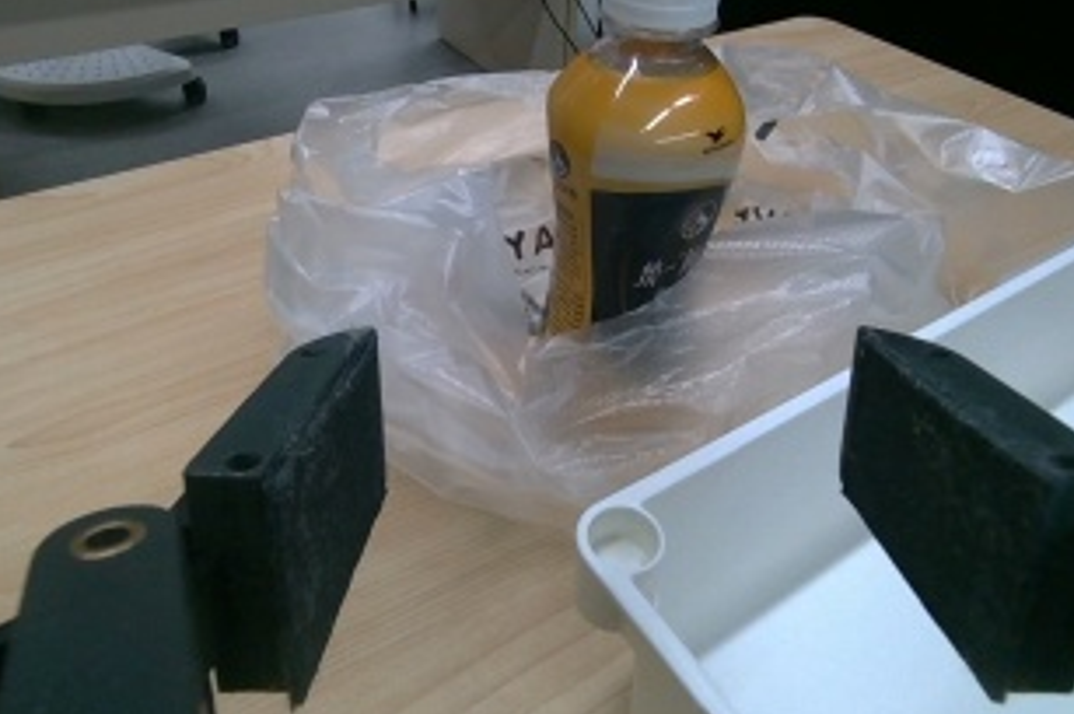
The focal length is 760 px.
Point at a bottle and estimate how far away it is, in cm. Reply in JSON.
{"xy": [645, 117], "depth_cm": 20.0}
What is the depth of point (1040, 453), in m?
0.07
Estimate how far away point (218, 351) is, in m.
0.31
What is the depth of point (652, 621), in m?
0.15
